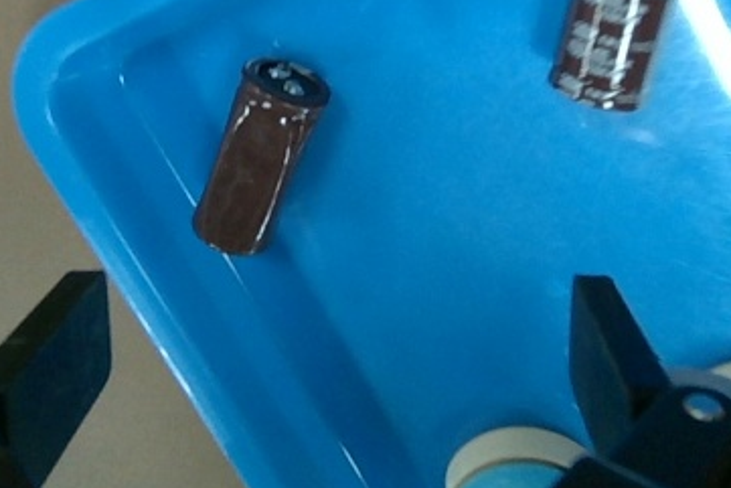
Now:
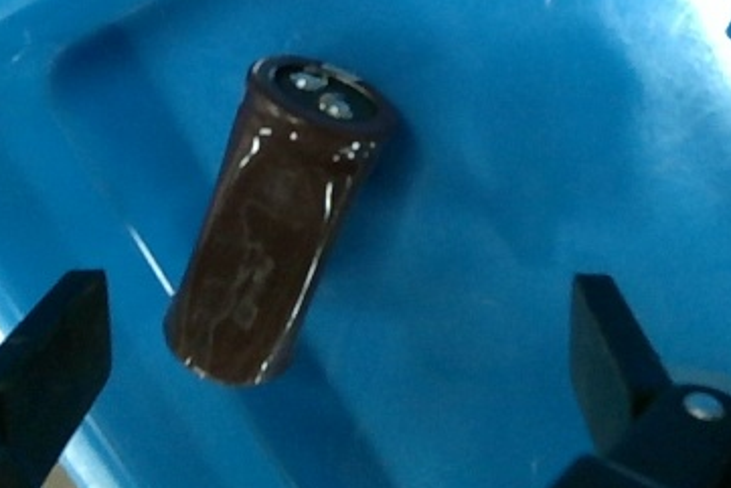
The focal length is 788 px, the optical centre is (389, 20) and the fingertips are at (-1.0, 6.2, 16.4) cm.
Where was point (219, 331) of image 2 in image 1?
[224, 222]
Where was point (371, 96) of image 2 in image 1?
[316, 81]
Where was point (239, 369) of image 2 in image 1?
[238, 245]
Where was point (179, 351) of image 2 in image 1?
[200, 234]
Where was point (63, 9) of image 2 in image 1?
[133, 30]
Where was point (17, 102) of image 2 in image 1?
[103, 82]
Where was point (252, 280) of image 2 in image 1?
[244, 191]
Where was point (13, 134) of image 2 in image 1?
[99, 102]
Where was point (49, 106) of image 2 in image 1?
[121, 84]
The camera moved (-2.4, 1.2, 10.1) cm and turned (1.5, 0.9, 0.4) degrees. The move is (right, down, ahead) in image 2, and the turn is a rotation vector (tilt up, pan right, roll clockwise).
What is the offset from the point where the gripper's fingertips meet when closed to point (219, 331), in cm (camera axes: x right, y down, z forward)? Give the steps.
Match in image 1: (224, 222)
Lens distortion: small
With the camera's turn undone = (224, 222) rotated by (-1.5, -0.9, -0.4) degrees = (211, 246)
Shift in y = 246 - 331 = -85 px
Pixels from centre = 246 - 20 = 226 px
Depth = (focal length * move down - pixels from centre * move ahead) / shift = (788 * 1.2 - 226 * 10.1) / (-85) = (945.6 - 2282.6) / (-85) = -1337 / (-85) = 15.7 cm
Right of the camera = (x - centre x) * depth / focal length = (219 - 389) * 15.7 / 788 = -3.4 cm
Down from the camera = (y - centre y) * depth / focal length = (331 - 20) * 15.7 / 788 = 6.2 cm
Offset = (right, down, depth) - fingertips = (-3.4, 6.2, 15.7) - (-1.0, 6.2, 16.4) = (-2.4, 0.0, -0.7) cm
Between the fingers? maybe
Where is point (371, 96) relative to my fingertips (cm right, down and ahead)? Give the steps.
Match in image 1: (316, 81)
Lens distortion: small
With the camera's turn undone = (316, 81) rotated by (-1.5, -0.9, -0.4) degrees = (304, 102)
Shift in x = 304 - 371 = -67 px
Pixels from centre = 304 - 389 = -85 px
Depth = (focal length * move right - pixels from centre * move ahead) / shift = (788 * (-2.4) - (-85) * 10.1) / (-67) = (-1891.2 - (-858.5)) / (-67) = -1032.7 / (-67) = 15.4 cm
Right of the camera = (x - centre x) * depth / focal length = (371 - 389) * 15.4 / 788 = -0.4 cm
Down from the camera = (y - centre y) * depth / focal length = (96 - 20) * 15.4 / 788 = 1.5 cm
Offset = (right, down, depth) - fingertips = (-0.4, 1.5, 15.4) - (-1.0, 6.2, 16.4) = (0.6, -4.7, -1.0) cm
Between the fingers? no
